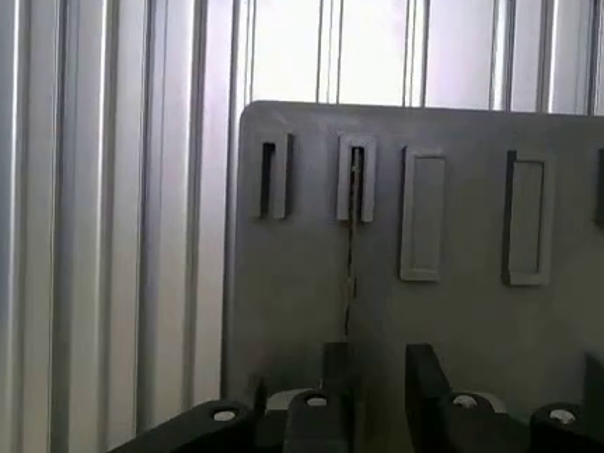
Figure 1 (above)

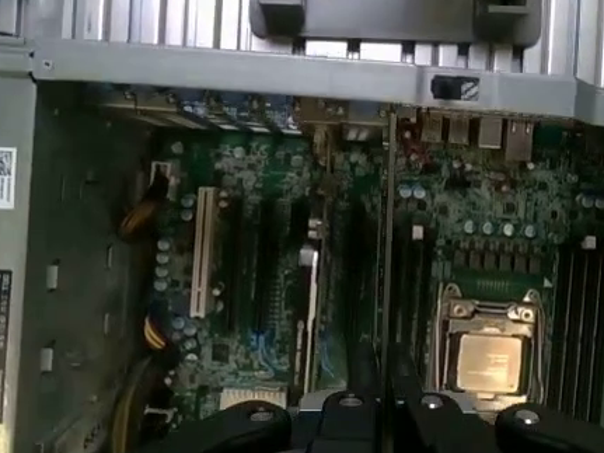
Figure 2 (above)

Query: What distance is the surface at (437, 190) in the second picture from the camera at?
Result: 371 mm
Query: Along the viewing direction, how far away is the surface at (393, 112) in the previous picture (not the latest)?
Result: 240 mm
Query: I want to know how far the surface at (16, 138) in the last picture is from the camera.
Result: 232 mm
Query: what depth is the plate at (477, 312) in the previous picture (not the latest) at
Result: 245 mm
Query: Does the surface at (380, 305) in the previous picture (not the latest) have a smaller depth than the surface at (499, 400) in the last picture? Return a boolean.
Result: true
